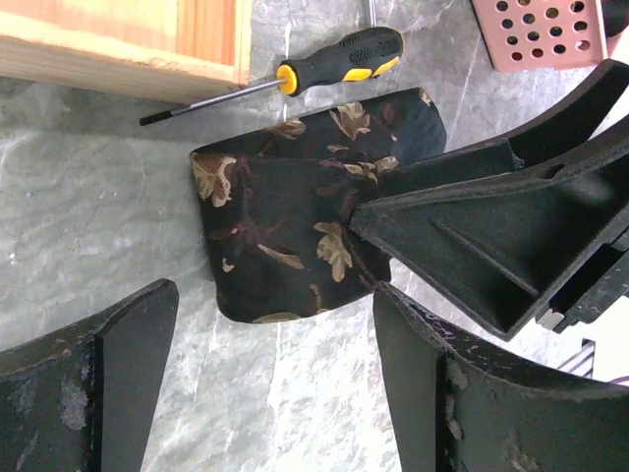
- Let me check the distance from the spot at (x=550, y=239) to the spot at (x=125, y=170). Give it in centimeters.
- Roughly 16.7 cm in a straight line.
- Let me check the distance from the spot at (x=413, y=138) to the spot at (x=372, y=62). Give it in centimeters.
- Roughly 7.1 cm in a straight line.
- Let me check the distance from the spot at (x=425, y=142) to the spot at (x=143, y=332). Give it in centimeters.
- Roughly 23.7 cm in a straight line.
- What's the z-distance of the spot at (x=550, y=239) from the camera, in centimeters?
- Around 16.1 cm.
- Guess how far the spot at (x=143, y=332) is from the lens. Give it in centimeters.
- Somewhere near 11.3 cm.
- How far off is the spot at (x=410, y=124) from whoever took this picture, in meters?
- Estimated at 0.283 m.
